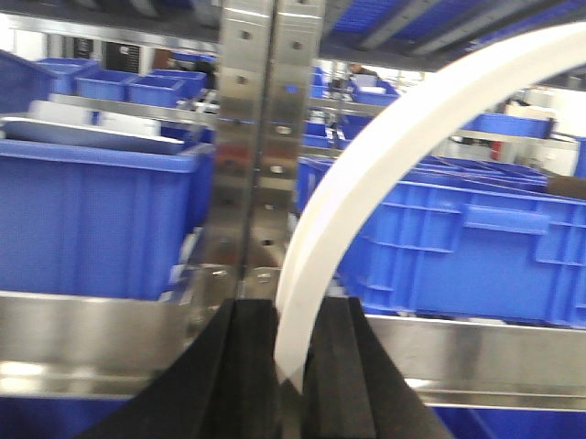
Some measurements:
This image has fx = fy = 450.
Estimate the distance between the camera and the point at [70, 236]. (in centimeters) Reply in plain English.

That's 45.5 cm.

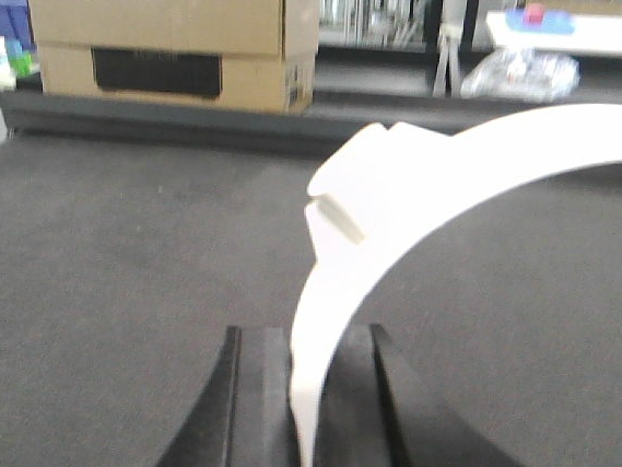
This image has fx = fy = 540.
Estimate the distance between the camera and the point at [63, 72]. (in centimeters) Reply in plain English.

That's 101.2 cm.

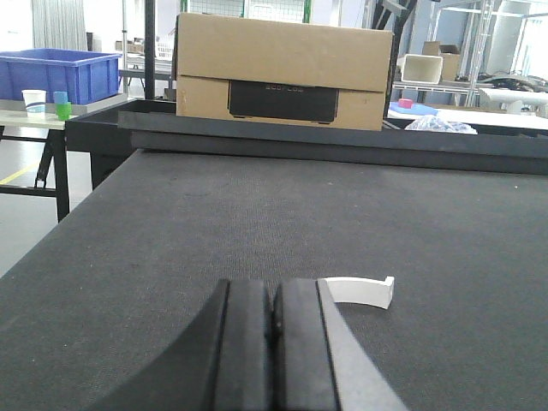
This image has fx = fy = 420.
Estimate the distance between the camera and the point at [122, 278]. (in centimeters) Reply in plain English.

That's 44.5 cm.

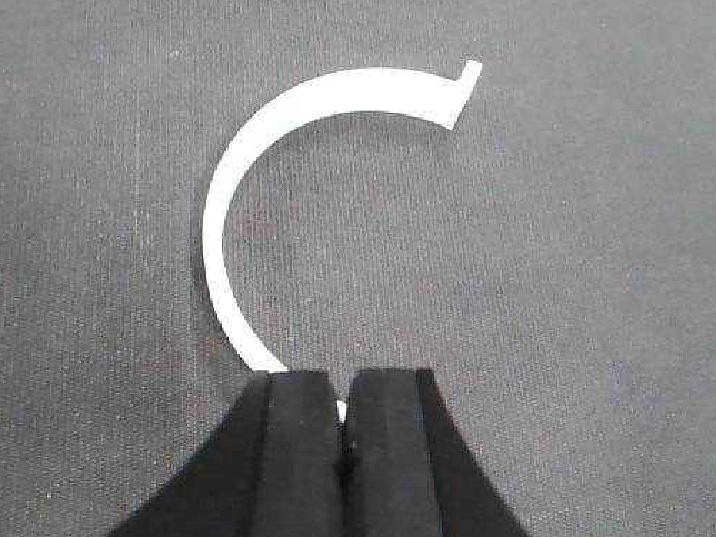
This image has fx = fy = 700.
Estimate the distance between the camera and the point at [317, 164]. (in centimeters) Reply in plain English.

That's 31.5 cm.

